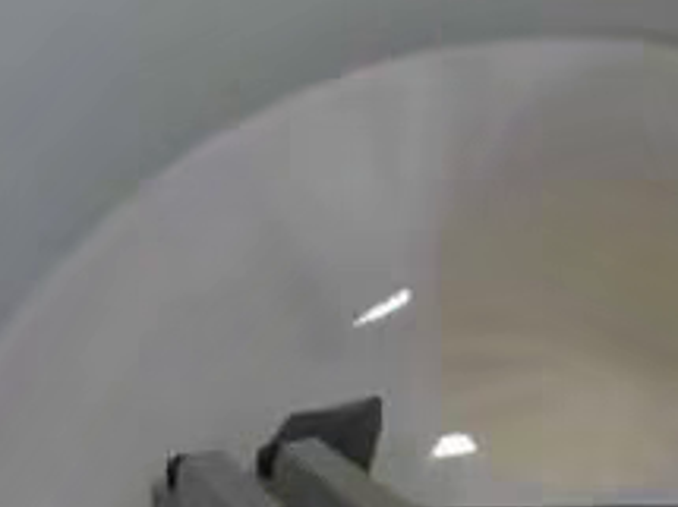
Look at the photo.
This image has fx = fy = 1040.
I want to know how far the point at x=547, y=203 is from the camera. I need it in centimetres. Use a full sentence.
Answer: The point at x=547, y=203 sits 25.7 centimetres from the camera.
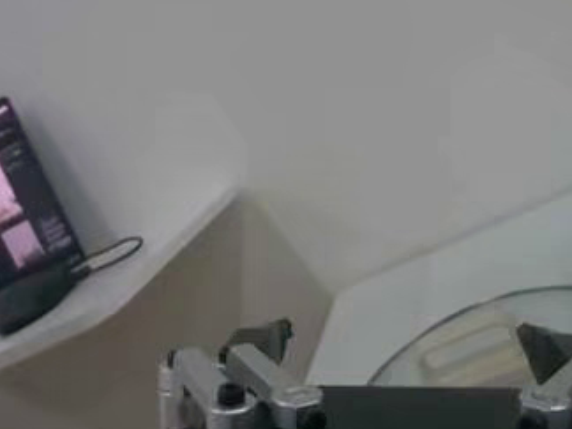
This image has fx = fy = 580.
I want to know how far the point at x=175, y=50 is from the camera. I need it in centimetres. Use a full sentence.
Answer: The point at x=175, y=50 sits 82.6 centimetres from the camera.
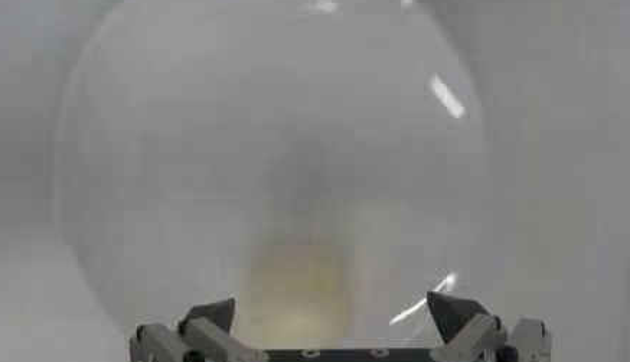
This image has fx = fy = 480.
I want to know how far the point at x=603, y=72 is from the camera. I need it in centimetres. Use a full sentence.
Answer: The point at x=603, y=72 sits 44.8 centimetres from the camera.
